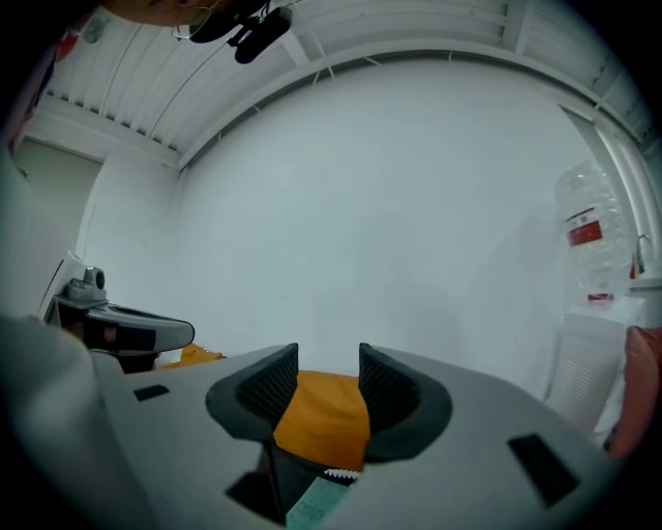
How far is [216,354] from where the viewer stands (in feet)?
2.044

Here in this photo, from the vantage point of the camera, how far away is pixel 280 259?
0.691 m

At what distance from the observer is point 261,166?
32.41 inches

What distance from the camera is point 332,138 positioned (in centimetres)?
67.4

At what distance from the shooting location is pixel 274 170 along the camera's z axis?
77.8cm

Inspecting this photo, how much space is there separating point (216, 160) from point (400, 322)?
1795mm

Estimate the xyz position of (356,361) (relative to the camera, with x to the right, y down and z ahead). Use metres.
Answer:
(0.092, 0.360, 0.531)

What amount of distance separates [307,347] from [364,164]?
818mm

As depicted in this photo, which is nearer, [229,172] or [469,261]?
[469,261]

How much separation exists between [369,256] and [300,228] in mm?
328

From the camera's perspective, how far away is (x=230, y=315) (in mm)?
771

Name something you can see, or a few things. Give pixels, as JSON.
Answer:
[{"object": "book", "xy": [314, 505]}]

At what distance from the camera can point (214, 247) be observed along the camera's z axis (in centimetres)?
87.9

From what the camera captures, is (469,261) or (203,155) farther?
(203,155)

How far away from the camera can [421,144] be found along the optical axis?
0.520 m

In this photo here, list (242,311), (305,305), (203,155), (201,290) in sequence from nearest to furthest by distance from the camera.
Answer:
(305,305) → (242,311) → (201,290) → (203,155)

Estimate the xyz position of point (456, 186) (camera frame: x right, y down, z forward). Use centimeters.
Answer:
(47.7, -30.3, 46.5)

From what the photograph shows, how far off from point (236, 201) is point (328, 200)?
64.0cm
